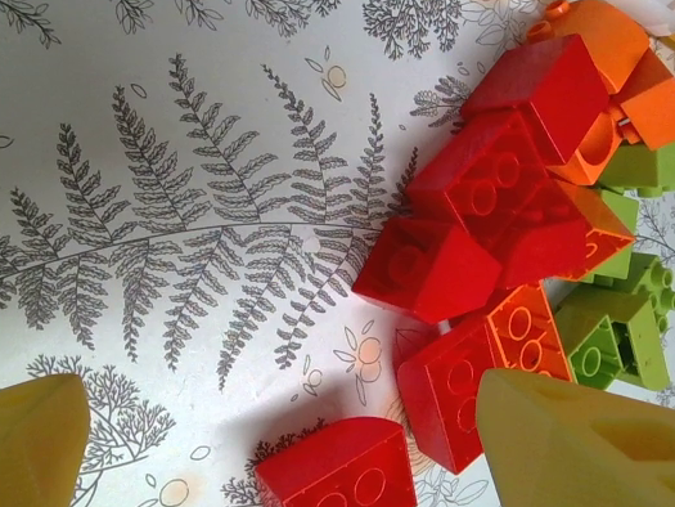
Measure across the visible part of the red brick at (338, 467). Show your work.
Real size ≈ 5.2 cm
Opposite edges: (256, 467), (410, 467)
Size in the image = 410 - 256 = 154 px
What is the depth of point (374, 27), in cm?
17.8
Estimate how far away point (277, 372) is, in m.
0.168
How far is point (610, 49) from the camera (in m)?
0.197
